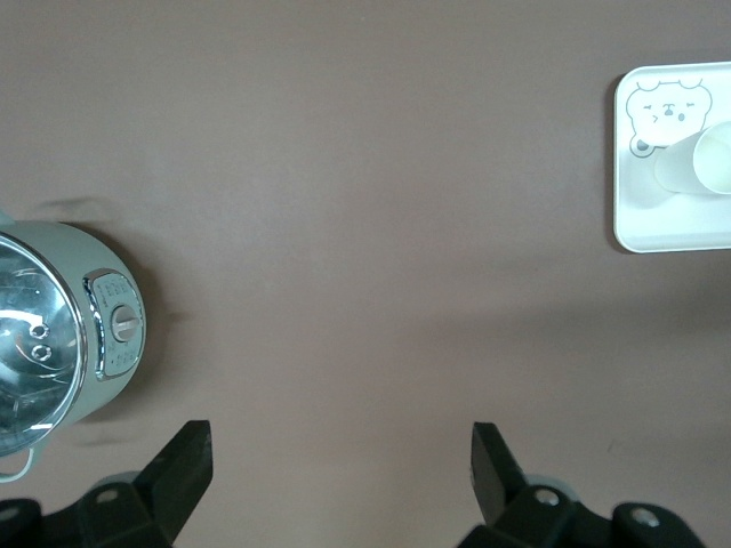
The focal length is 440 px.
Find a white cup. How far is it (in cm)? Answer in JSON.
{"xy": [693, 166], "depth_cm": 47.8}
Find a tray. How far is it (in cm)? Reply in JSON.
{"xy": [664, 103], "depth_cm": 53.3}
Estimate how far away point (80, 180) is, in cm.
55.5
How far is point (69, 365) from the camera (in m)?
0.53
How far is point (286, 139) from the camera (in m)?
0.55
